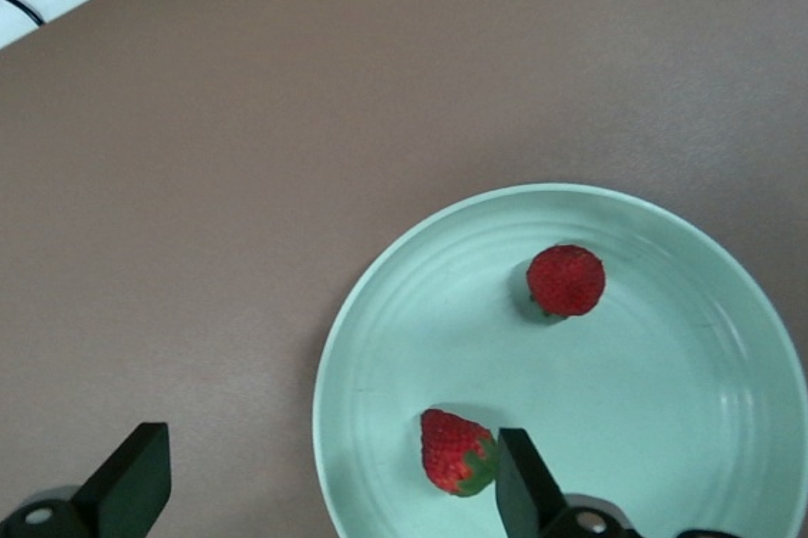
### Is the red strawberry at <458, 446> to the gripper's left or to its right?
right

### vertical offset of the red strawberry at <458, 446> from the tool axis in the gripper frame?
2.3cm down

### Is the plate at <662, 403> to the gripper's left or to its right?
right

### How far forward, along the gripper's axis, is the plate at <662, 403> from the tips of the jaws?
7.7cm

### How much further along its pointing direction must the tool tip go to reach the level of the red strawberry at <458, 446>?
5.7cm

